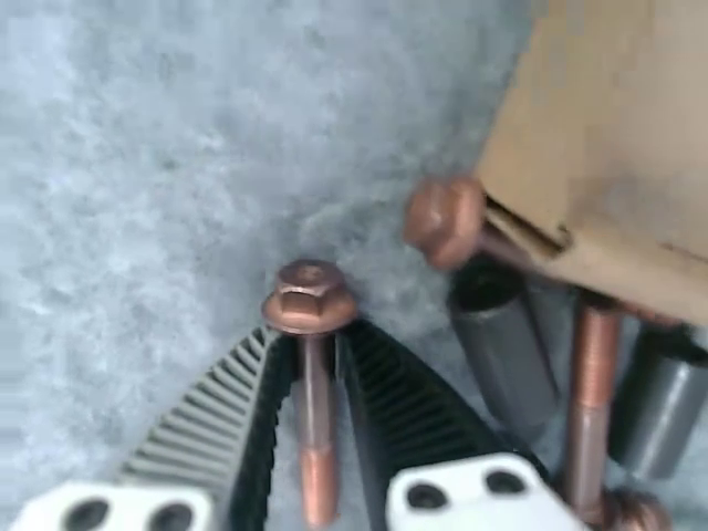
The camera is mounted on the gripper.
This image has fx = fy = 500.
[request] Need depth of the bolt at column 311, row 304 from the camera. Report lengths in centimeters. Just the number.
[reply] 10
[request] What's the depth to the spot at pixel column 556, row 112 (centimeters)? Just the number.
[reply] 9
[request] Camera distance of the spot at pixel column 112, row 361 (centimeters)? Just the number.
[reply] 12
